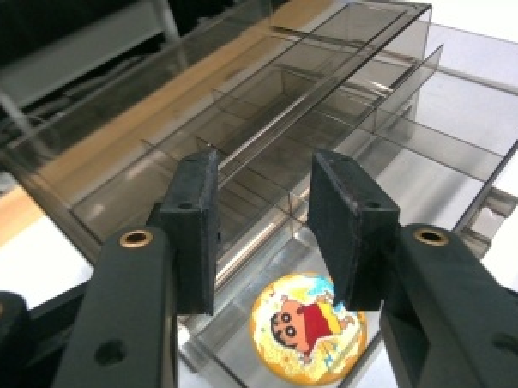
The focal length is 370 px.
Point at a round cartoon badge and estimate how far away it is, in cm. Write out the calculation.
Location: (307, 333)
Endpoints: (265, 288), (347, 371)
Apparent size = √((347 - 265)² + (371 - 288)²) = 117 px
True size ≈ 4.3 cm
Distance = focal length · true size / apparent size = 370 · 4.3 / 117 = 13.6 cm
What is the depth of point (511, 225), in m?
0.229
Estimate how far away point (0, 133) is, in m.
1.392
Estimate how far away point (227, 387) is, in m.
0.198
